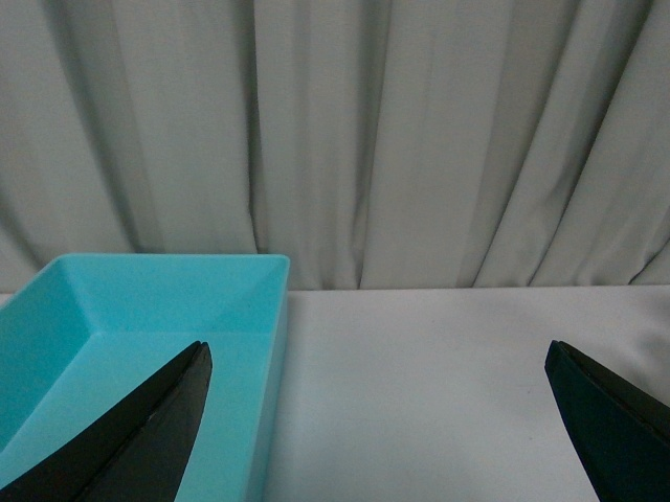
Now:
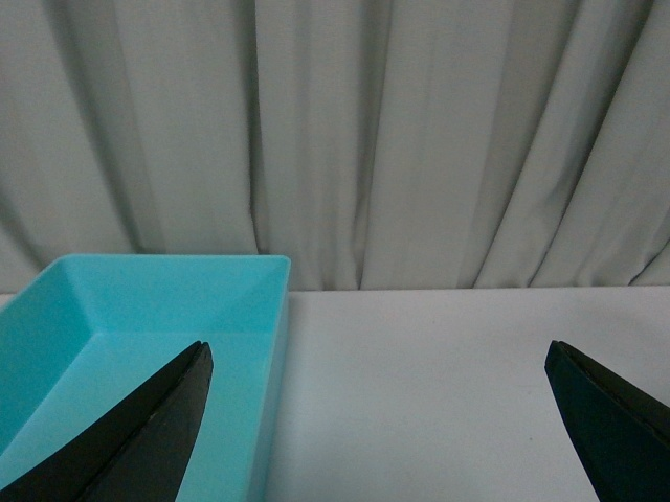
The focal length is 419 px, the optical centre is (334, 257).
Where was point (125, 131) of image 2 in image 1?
[123, 130]
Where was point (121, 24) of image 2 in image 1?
[120, 23]
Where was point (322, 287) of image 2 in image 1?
[322, 286]
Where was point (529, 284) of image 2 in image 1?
[528, 284]
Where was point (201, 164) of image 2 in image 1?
[200, 163]
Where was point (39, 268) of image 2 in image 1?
[37, 267]
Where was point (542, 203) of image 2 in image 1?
[542, 202]
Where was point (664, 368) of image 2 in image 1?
[664, 367]
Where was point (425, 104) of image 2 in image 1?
[424, 102]
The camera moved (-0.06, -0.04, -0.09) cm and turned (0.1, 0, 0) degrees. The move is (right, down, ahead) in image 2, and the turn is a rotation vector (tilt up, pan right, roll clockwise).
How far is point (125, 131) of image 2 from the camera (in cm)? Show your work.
In image 1: (123, 130)
Lens distortion: small
Corrected for the turn = (123, 130) rotated by (-0.1, 0, 0) degrees = (123, 131)
Shift in x = 123 - 125 = -2 px, too small to triangulate
Depth by eye ≈ 41.8 cm
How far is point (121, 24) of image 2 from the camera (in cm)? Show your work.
In image 1: (120, 23)
Lens distortion: small
Corrected for the turn = (120, 23) rotated by (-0.1, 0, 0) degrees = (120, 24)
Shift in x = 120 - 121 = -1 px, too small to triangulate
Depth by eye ≈ 35.0 cm
